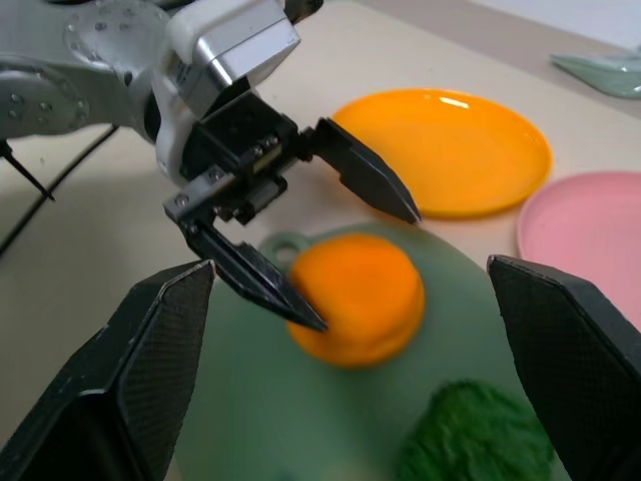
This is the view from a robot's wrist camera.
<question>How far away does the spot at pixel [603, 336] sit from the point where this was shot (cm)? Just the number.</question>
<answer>6.2</answer>
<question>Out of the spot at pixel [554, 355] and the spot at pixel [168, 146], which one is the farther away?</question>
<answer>spot at pixel [168, 146]</answer>
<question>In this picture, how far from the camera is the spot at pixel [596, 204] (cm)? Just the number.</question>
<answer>29.5</answer>
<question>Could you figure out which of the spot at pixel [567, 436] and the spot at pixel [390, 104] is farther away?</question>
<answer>spot at pixel [390, 104]</answer>
